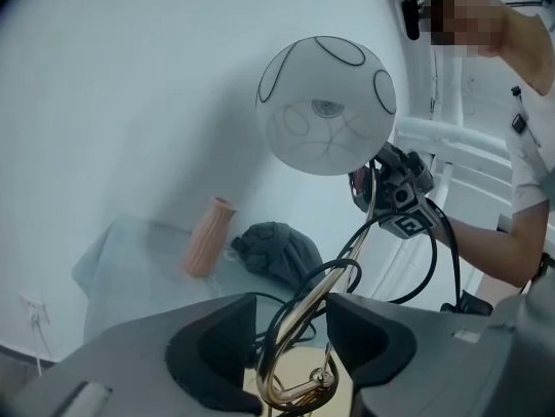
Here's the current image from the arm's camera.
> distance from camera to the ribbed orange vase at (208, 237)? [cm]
20.6 cm
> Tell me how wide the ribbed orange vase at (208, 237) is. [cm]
4.8 cm
